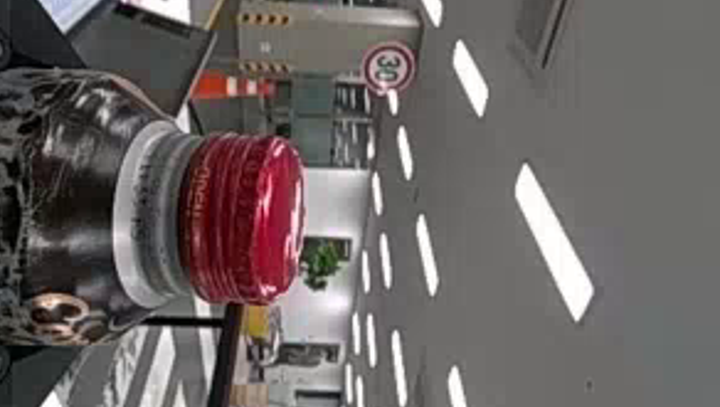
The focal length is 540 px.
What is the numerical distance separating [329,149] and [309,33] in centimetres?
416.0

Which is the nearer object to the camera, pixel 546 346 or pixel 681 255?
pixel 681 255

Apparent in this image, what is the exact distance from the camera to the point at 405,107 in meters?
8.631

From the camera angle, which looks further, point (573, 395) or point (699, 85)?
point (573, 395)

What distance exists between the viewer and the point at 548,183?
145.62 inches

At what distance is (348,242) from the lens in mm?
11628

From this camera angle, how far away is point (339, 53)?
8129 mm

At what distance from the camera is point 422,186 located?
7.261m

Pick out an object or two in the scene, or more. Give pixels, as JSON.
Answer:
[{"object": "red-capped bottle", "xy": [72, 208]}]

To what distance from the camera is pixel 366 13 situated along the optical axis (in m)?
8.200

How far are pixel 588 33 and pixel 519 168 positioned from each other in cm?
121.2

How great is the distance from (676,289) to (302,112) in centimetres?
992.0

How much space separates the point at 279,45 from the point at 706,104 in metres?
6.568

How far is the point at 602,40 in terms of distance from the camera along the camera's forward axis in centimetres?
308.5

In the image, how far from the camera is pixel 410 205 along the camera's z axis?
7.894m

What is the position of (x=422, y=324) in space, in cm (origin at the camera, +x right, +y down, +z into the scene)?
(77.8, 152.9, 681.3)

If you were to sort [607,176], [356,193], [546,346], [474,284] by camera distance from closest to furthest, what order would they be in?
[607,176] < [546,346] < [474,284] < [356,193]

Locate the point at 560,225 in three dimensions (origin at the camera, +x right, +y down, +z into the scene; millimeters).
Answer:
(1269, 142, 3495)
